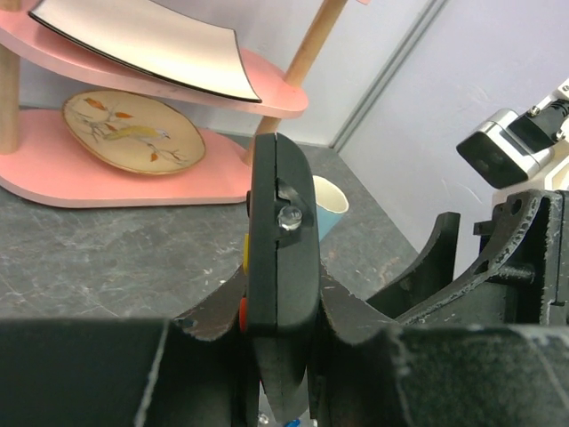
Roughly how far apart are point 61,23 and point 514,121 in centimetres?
36.3

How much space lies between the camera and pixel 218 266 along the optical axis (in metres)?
0.48

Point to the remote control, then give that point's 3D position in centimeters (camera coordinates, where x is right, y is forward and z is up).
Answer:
(280, 240), at (-0.2, 6.8, -0.5)

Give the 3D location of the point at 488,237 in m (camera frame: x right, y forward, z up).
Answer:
(0.124, 0.217, -0.015)

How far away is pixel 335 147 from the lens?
3.265 ft

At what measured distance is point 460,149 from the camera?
0.755 ft

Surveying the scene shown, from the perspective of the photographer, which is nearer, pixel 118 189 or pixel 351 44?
pixel 118 189

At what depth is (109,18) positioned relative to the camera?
0.38 m

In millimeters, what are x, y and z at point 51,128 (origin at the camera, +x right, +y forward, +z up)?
(-322, 464, 115)

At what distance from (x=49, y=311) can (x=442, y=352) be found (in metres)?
0.40

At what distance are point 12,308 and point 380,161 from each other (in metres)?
0.79

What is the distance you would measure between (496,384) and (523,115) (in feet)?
0.69

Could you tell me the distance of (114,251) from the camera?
0.42 metres

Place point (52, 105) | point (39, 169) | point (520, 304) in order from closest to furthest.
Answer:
point (520, 304)
point (39, 169)
point (52, 105)

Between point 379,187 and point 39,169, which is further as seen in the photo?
point 379,187

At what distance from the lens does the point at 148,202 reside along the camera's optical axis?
1.552 feet

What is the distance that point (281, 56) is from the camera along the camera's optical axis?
0.71 metres

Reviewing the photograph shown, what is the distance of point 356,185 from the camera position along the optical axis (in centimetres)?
88.0
